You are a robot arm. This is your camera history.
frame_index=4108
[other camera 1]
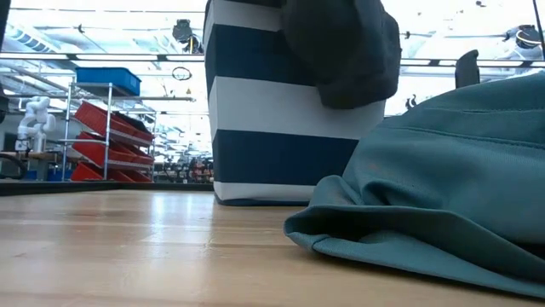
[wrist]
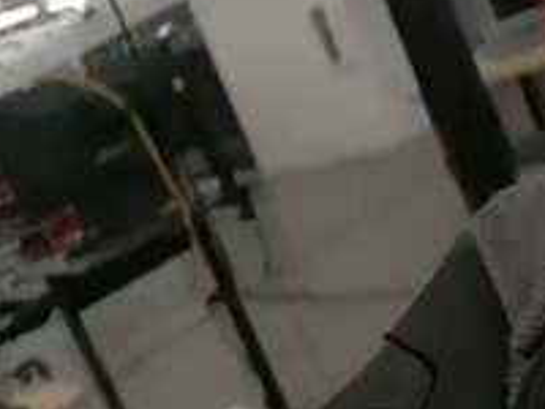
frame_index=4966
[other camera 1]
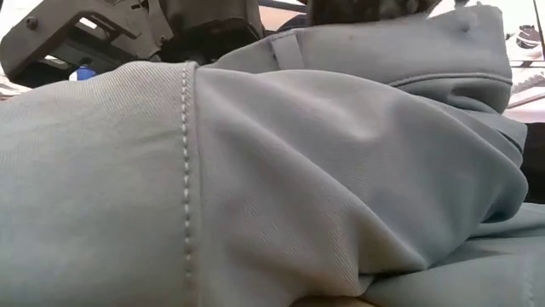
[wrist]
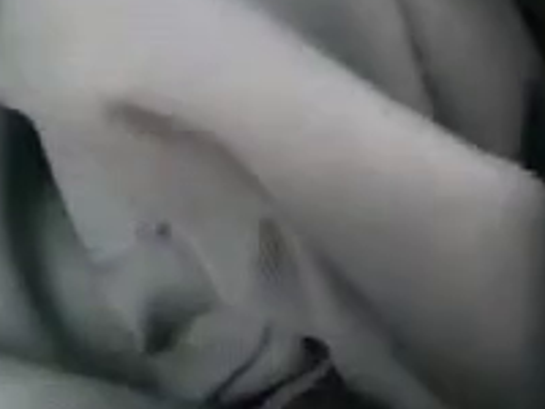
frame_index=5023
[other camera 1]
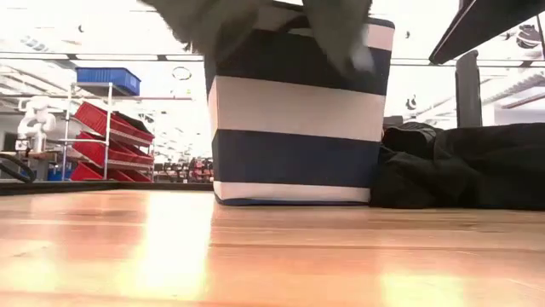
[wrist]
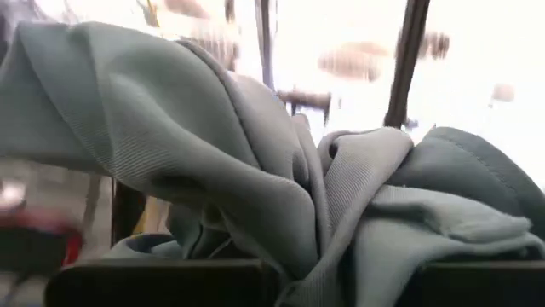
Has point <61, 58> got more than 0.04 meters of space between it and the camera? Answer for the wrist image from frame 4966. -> yes
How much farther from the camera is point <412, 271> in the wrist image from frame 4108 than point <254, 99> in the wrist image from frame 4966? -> 3.74 meters
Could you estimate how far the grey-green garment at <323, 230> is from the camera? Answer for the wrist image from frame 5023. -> around 0.08 meters
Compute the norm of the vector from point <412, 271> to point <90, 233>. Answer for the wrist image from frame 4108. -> around 1.49 meters
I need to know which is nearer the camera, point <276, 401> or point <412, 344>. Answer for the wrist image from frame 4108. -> point <412, 344>
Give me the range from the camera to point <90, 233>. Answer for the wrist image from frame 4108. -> around 2.87 meters
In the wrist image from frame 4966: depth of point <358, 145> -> around 0.07 meters
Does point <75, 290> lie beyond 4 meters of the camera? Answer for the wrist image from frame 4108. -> no
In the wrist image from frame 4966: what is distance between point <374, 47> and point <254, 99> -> around 0.01 meters
